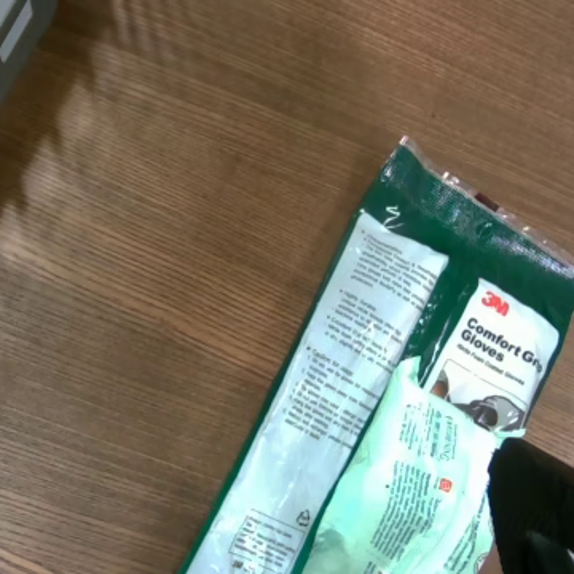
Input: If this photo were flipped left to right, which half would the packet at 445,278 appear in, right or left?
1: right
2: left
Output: 2: left
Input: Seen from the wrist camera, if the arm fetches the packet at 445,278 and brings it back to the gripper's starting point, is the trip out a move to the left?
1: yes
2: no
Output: 2: no
